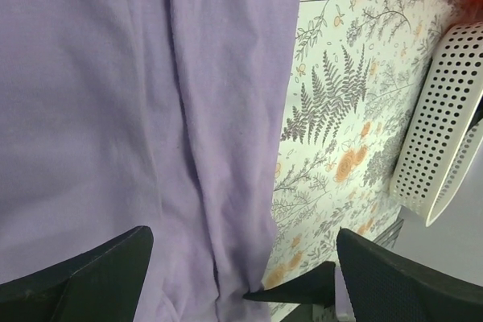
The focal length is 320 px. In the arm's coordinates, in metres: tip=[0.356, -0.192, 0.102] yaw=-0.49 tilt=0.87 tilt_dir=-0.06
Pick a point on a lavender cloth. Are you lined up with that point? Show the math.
Lavender cloth: pixel (139, 108)
Going straight down, the gripper lands at: (146, 177)
Error right in the image ~ 0.002 m
Error up in the image ~ 0.043 m
Image right, in the arm's axes = (cos(yaw), sin(yaw)) = (cos(-0.49), sin(-0.49)) = (0.882, -0.471)
Image up, in the arm's axes = (-sin(yaw), cos(yaw)) = (0.471, 0.882)
Move = error right * image right + error up * image up = 0.002 * (0.882, -0.471) + 0.043 * (0.471, 0.882) = (0.022, 0.037) m
New position = tip + move = (0.356, -0.192) + (0.022, 0.037) = (0.378, -0.155) m
Length of the move = sqrt(0.022**2 + 0.037**2) = 0.043 m
Lined up (within 0.02 m)? 0.043 >= 0.02, so no
